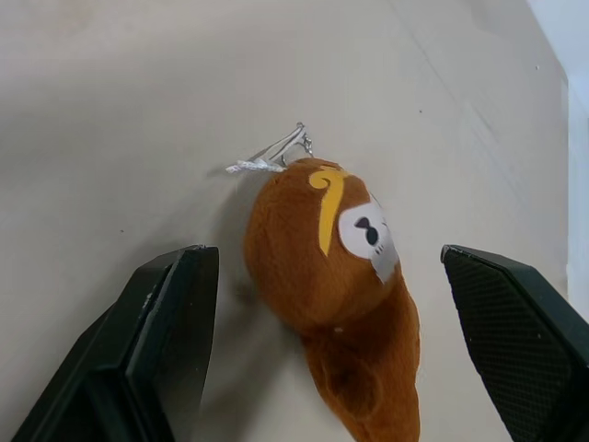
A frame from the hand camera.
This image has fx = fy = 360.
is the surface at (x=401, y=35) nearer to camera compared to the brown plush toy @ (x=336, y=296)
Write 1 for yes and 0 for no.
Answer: 0
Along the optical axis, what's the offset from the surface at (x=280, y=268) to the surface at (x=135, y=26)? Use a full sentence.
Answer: How much farther the surface at (x=135, y=26) is than the surface at (x=280, y=268) from the camera: 0.9 inches.
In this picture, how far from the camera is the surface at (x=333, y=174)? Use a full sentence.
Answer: The range from the camera to the surface at (x=333, y=174) is 4.3 inches.
